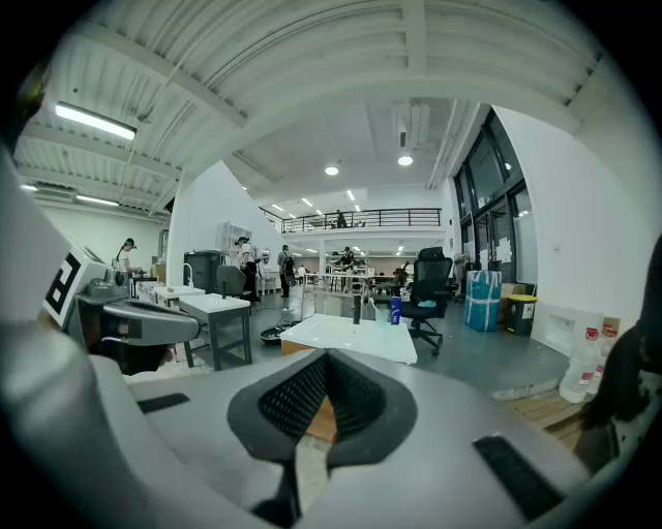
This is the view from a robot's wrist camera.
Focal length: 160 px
Please report the distance between the lens and the spot at (245, 222). Reply in plain English.
About 12.5 feet.

Distance, the spot at (440, 327) to the blue bottle at (393, 310)? Reply in plain English.
About 6.3 feet apart.

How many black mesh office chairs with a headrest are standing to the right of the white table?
One

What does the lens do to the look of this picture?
It gives a wide fisheye view, with curved lines and dark corners.

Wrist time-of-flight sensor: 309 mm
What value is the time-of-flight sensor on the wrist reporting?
309 mm

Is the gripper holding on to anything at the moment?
No, there doesn't appear to be anything held between its jaws.

What's the depth of the spot at (263, 203) in this frame? Reply in plain English.
Roughly 24.1 feet from the viewpoint.

Could you estimate how far the blue bottle at (393, 310) is from the camera? Reply in plain English.
I'd estimate 2.7 feet.

